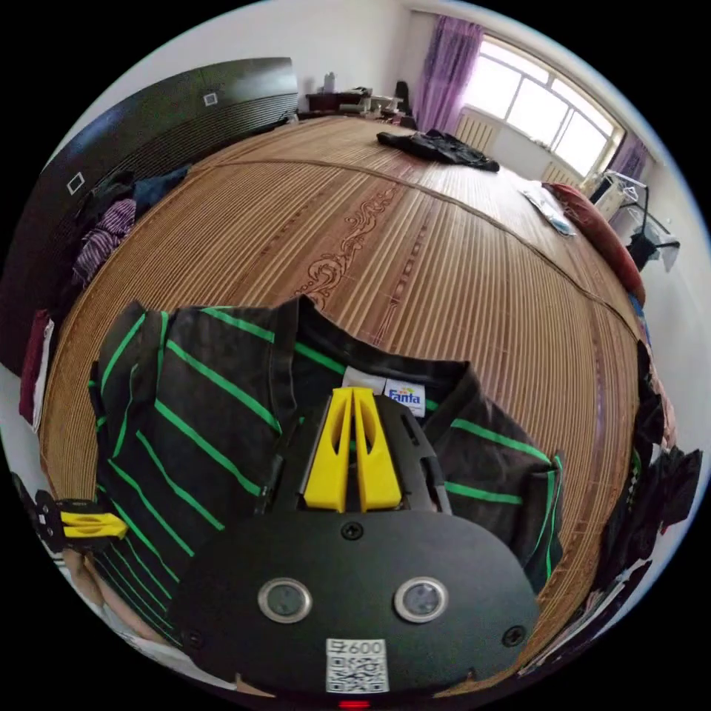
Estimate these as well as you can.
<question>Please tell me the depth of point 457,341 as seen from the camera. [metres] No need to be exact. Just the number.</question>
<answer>0.24</answer>
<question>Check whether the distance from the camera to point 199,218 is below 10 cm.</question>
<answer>No</answer>
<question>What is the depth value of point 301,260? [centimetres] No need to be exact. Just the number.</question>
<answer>27</answer>
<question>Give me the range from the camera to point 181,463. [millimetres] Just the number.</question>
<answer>169</answer>
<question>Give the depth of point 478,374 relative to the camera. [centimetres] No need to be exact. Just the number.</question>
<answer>22</answer>
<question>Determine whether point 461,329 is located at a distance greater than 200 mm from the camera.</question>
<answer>Yes</answer>
